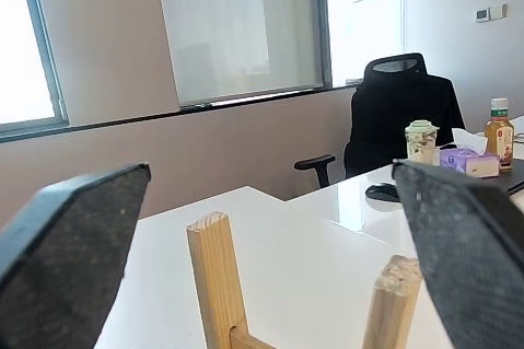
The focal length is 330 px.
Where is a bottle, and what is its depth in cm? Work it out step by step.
Pixel: (499, 130)
Edge pixels: (497, 155), (501, 98)
Size in the image = √((501 - 497)² + (155 - 98)²) = 57 px
True size ≈ 15.8 cm
Depth = focal length × true size / size in the image = 330 × 15.8 / 57 = 91.5 cm
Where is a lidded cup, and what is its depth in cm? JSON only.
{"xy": [422, 140], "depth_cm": 98.6}
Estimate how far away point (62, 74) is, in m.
1.304
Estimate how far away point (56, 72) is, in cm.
128.8
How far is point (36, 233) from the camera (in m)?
0.060
